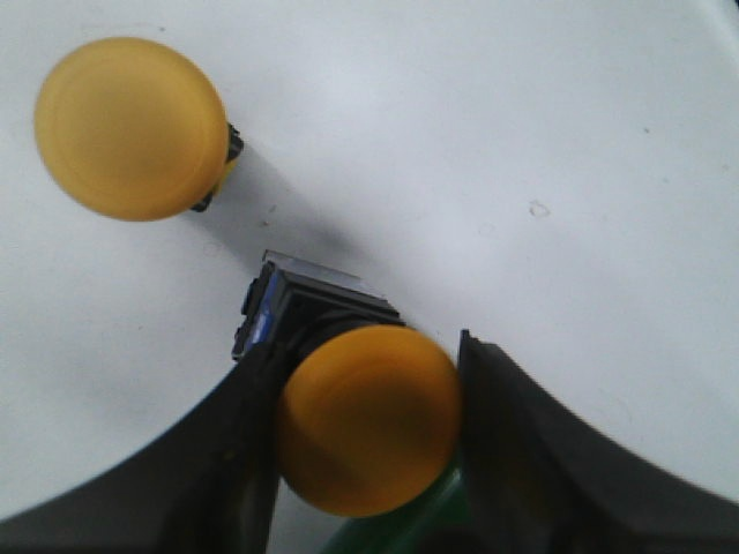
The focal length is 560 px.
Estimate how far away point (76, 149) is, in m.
0.117
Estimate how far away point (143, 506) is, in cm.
6.3
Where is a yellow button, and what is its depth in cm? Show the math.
Location: (132, 127)
Endpoints: (131, 38), (131, 219)
Size in the image = 219 − 38 = 181 px
Real size ≈ 3.7 cm
Distance = focal length × real size ÷ size in the image = 560 × 3.7 ÷ 181 = 11.4 cm
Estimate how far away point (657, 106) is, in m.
0.231
